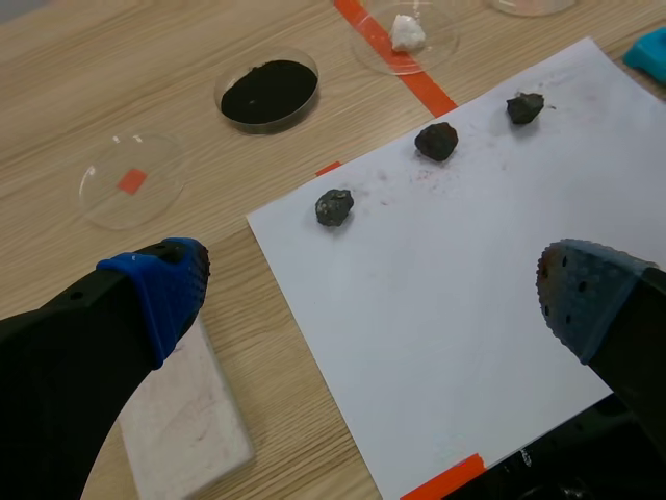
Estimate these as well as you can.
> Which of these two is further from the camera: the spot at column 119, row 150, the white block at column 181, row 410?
the spot at column 119, row 150
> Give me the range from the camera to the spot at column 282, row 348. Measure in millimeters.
249 millimeters
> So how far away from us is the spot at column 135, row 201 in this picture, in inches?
12 inches
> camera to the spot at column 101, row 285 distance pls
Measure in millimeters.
78 millimeters
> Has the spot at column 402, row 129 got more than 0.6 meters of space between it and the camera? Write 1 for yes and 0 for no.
0
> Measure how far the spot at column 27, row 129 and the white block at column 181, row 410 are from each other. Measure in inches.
12 inches
